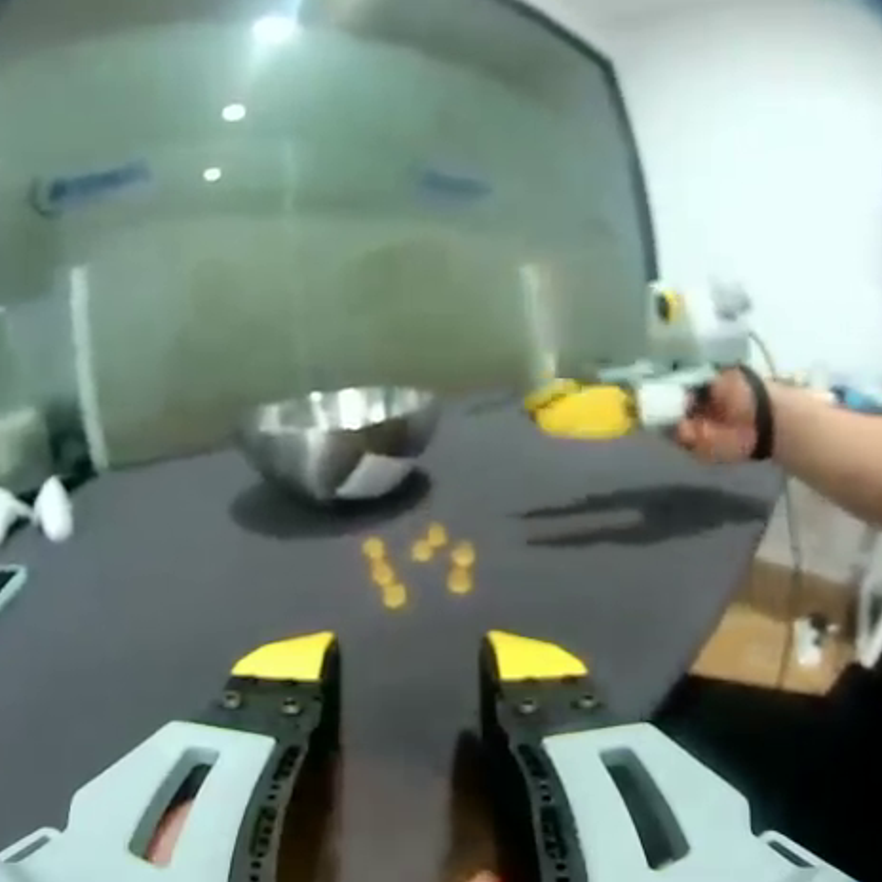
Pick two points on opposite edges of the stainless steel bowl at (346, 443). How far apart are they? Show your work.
True span ≈ 16.3 cm
Edge pixels: (242, 449), (428, 440)
Span in pixels = √((428 − 242)² + (449 − 440)²) = 186 px
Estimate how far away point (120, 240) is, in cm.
51.4
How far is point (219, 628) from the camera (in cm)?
20.4
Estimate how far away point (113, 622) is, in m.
0.194
